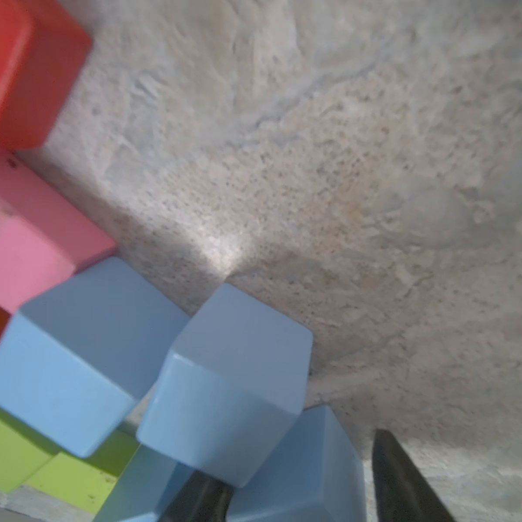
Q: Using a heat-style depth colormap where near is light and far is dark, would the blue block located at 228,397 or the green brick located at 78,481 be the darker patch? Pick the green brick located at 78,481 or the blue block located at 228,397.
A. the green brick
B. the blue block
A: A. the green brick
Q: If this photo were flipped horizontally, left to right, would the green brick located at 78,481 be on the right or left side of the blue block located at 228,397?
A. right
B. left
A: A. right
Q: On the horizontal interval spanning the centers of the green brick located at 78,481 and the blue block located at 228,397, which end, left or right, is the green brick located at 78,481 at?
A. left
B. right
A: A. left
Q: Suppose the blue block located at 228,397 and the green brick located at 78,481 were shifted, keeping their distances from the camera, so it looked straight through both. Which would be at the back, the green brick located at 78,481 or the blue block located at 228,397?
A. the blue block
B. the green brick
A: B. the green brick
